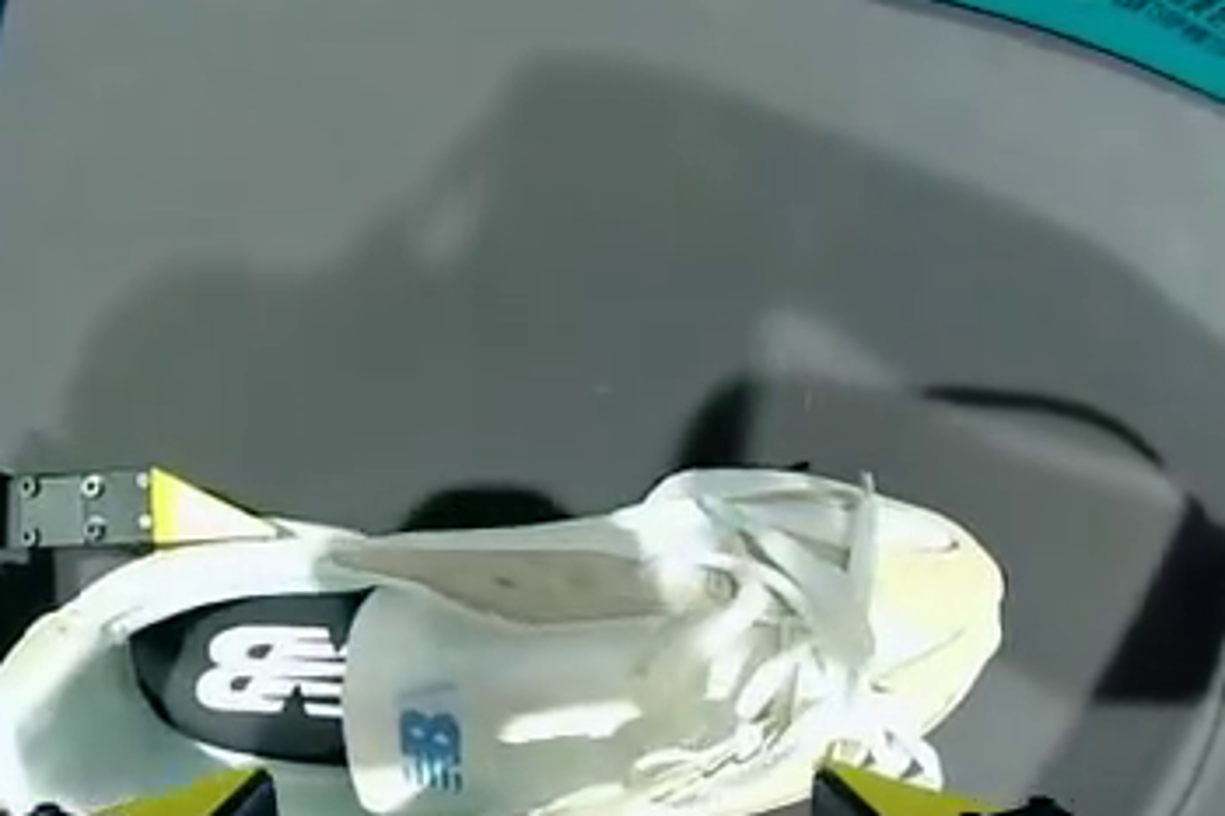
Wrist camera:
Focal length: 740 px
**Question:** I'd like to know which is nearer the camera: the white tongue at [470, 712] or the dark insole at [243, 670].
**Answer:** The white tongue.

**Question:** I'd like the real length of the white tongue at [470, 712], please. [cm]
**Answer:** Maybe 6.4 cm.

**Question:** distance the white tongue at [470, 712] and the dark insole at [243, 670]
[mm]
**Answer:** Approximately 77 mm.

